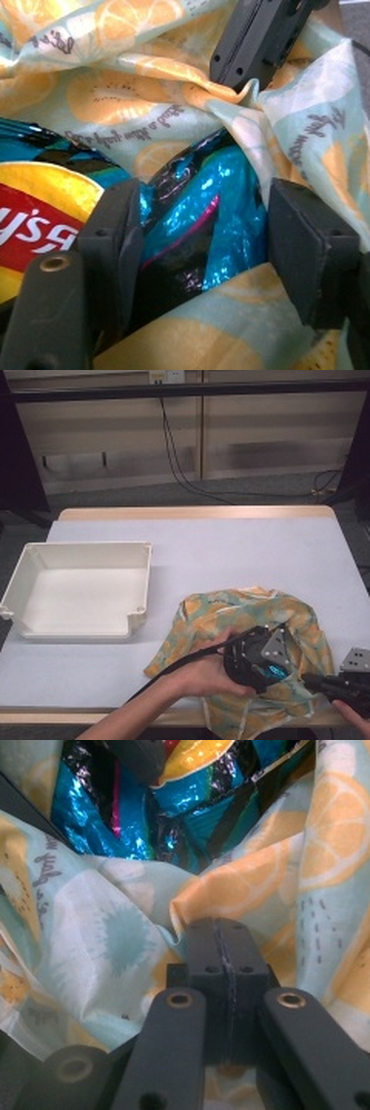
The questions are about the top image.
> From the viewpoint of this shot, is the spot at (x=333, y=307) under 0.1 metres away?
Yes.
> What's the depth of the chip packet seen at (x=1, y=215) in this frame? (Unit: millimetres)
111 millimetres.
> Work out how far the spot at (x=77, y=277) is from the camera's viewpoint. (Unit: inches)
2.4 inches.
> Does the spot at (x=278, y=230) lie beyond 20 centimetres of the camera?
No.
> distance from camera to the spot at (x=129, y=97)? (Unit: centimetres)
14.4 centimetres.
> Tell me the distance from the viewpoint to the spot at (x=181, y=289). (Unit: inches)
3.6 inches.
